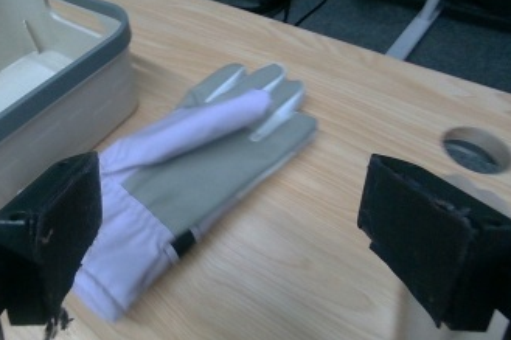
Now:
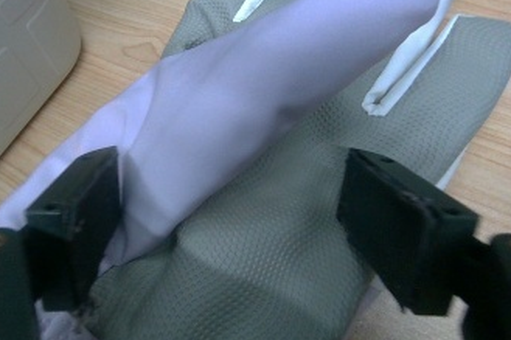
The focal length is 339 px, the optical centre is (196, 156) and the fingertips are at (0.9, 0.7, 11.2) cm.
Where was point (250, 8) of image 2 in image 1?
[213, 97]
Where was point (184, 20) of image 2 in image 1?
[184, 98]
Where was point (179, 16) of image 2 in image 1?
[183, 95]
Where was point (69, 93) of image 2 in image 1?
[128, 124]
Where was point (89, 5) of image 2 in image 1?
[145, 86]
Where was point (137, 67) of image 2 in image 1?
[160, 116]
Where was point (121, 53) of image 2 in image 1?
[155, 109]
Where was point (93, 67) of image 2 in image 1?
[141, 114]
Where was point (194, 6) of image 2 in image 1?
[191, 92]
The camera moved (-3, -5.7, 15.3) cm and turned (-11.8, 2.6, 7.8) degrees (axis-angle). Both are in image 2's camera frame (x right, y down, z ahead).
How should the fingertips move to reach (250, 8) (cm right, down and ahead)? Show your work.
In image 1: (213, 97)
Lens distortion: small
Without the rotation = (213, 97) rotated by (11.8, -2.6, -7.8) degrees = (185, 21)
Shift in x = 185 - 250 = -65 px
Pixels from centre = 185 - 196 = -11 px
Depth = (focal length · move right - pixels from centre · move ahead) / shift = (339 · (-3) - (-11) · 15.3) / (-65) = (-1017 - (-168.3)) / (-65) = -848.7 / (-65) = 13.1 cm
Right of the camera = (x - centre x) · depth / focal length = (250 - 196) · 13.1 / 339 = 2.1 cm
Down from the camera = (y - centre y) · depth / focal length = (8 - 156) · 13.1 / 339 = -5.7 cm
Offset = (right, down, depth) - fingertips = (2.1, -5.7, 13.1) - (0.9, 0.7, 11.2) = (1.2, -6.4, 1.9) cm
Would closing now pinch that exact spot? no
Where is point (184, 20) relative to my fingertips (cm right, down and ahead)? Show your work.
In image 1: (184, 98)
Lens distortion: small
Without the rotation = (184, 98) rotated by (11.8, -2.6, -7.8) degrees = (154, 26)
Shift in x = 154 - 184 = -30 px
Pixels from centre = 154 - 196 = -42 px
Depth = (focal length · move right - pixels from centre · move ahead) / shift = (339 · (-3) - (-42) · 15.3) / (-30) = (-1017 - (-642.6)) / (-30) = -374.4 / (-30) = 12.5 cm
Right of the camera = (x - centre x) · depth / focal length = (184 - 196) · 12.5 / 339 = -0.4 cm
Down from the camera = (y - centre y) · depth / focal length = (20 - 156) · 12.5 / 339 = -5.0 cm
Offset = (right, down, depth) - fingertips = (-0.4, -5.0, 12.5) - (0.9, 0.7, 11.2) = (-1.3, -5.7, 1.3) cm
Would closing now pinch that exact spot? no
